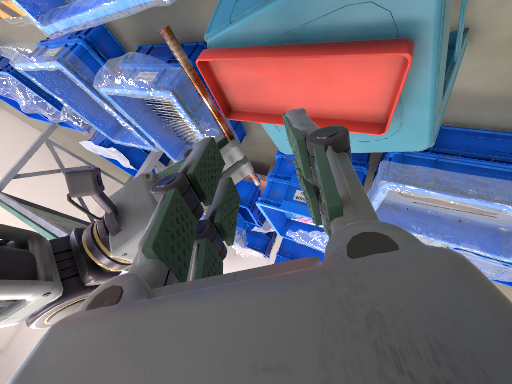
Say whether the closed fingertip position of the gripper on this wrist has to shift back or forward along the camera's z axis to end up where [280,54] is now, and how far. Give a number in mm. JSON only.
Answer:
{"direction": "forward", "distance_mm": 109}

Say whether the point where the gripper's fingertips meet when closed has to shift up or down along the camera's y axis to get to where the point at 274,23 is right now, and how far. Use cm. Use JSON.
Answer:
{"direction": "up", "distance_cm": 17.1}

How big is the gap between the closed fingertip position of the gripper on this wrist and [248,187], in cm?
90.1

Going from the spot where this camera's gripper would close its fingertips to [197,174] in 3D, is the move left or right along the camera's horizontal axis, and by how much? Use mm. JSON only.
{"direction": "left", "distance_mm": 29}

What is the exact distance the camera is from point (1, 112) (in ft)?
7.190

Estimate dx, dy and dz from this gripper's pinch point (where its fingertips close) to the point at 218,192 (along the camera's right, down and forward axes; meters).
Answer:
(-0.025, 0.011, 0.006)

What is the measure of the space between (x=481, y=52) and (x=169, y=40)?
1.807ft

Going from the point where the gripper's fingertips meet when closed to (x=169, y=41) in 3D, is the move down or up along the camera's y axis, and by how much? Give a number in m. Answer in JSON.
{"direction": "up", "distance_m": 0.093}

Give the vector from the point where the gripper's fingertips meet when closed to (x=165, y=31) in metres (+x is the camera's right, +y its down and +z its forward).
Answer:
(-0.062, -0.096, 0.015)

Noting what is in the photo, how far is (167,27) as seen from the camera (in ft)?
0.472

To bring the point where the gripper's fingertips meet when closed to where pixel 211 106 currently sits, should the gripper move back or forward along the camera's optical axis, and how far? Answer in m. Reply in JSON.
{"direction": "forward", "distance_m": 0.067}

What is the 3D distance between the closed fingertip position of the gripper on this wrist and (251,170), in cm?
13.3

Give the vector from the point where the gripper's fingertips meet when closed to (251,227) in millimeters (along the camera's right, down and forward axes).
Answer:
(-34, 261, 1393)

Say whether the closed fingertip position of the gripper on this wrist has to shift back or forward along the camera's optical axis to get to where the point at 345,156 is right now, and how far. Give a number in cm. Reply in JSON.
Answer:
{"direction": "back", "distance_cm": 5.3}

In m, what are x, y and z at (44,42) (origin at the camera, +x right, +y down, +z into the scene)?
(-0.692, -0.489, 0.706)

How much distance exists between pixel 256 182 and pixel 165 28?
19.6cm

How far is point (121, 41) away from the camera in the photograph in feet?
2.336

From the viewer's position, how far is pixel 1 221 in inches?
93.87

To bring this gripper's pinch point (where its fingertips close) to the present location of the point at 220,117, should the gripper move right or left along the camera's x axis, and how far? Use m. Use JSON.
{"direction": "left", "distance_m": 0.036}
